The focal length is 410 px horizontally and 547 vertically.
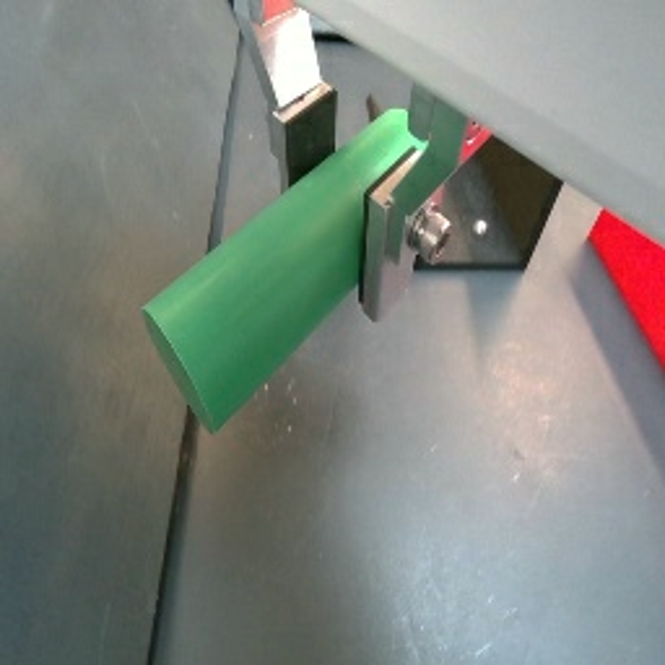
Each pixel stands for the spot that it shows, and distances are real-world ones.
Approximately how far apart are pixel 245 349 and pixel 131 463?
9.4cm

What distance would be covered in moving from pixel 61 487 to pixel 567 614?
0.705 ft

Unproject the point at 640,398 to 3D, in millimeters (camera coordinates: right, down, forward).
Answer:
(189, 30, 240)

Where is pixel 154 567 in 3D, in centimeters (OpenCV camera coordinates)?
(-7.1, 7.3, 16.7)

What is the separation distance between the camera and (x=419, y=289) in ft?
0.905

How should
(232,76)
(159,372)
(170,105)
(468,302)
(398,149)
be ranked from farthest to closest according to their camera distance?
(232,76) → (170,105) → (468,302) → (159,372) → (398,149)

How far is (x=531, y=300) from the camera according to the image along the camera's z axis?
0.277m

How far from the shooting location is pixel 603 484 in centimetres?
21.1

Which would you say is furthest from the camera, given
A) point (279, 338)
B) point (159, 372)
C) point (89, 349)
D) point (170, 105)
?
point (170, 105)

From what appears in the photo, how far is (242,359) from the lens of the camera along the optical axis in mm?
116

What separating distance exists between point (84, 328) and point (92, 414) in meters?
0.031

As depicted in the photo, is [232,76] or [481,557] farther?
[232,76]

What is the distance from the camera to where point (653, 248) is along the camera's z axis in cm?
25.9

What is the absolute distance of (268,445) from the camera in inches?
8.33

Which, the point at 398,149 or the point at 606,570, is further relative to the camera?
the point at 606,570

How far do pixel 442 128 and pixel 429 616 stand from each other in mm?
150

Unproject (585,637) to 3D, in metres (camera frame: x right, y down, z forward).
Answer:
(0.113, 0.100, 0.174)

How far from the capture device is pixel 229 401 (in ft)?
0.386

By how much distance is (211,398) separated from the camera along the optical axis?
112 mm

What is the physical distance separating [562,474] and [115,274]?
0.804 feet

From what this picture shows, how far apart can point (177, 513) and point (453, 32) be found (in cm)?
18.5

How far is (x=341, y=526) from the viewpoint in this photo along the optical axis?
0.193 meters

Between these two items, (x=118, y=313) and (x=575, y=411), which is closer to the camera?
(x=118, y=313)
